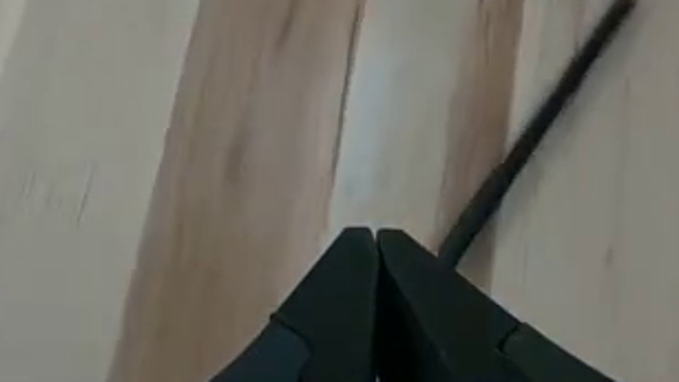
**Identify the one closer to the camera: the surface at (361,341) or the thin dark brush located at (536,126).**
surface at (361,341)

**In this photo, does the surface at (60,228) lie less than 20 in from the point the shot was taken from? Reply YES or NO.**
YES

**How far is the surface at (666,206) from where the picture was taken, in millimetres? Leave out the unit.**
196

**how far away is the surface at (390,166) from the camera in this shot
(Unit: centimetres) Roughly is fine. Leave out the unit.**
19

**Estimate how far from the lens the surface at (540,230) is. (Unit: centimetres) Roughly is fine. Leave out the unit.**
19

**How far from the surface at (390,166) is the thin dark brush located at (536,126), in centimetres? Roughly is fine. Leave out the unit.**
4

